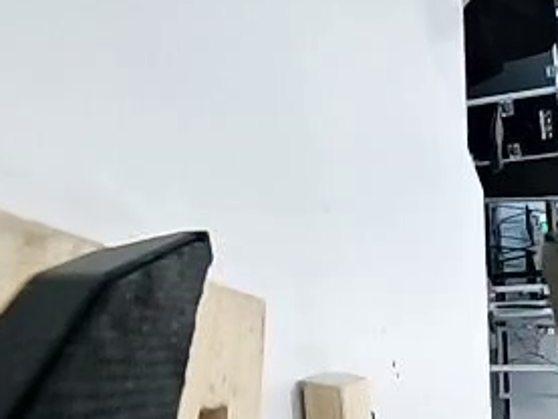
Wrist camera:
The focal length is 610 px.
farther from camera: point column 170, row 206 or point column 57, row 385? point column 170, row 206
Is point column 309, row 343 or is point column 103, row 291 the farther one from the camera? point column 309, row 343
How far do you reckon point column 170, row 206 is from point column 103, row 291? 0.119 m
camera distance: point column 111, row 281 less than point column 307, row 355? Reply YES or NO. YES
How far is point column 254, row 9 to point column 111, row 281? 0.201 m
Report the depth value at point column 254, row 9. 0.254 m
